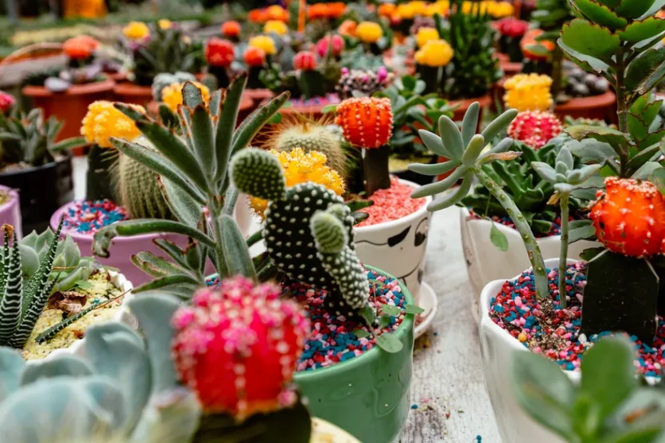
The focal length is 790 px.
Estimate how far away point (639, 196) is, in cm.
26.6
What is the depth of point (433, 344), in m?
0.412
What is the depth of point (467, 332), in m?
0.425
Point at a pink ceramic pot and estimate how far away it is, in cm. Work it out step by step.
Pixel: (122, 249)
Edges: (51, 227), (211, 270)
Apparent span = sqrt((211 - 51)^2 + (270 - 227)^2) = 166 px
Physical span ≈ 8.5 cm
Depth = focal length * physical span / apparent span = 790 * 8.5 / 166 = 40.5 cm
